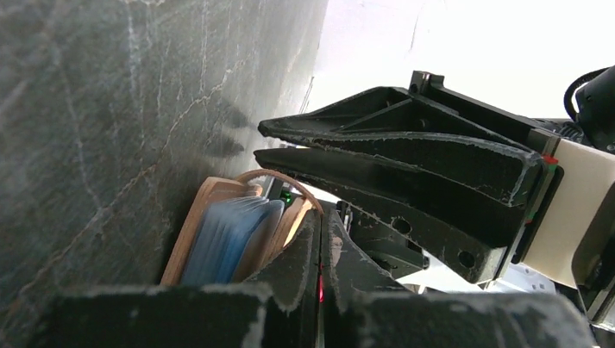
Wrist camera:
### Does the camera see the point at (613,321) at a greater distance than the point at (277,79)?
No.

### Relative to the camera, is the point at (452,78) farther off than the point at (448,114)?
Yes.

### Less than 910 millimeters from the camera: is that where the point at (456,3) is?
Yes.

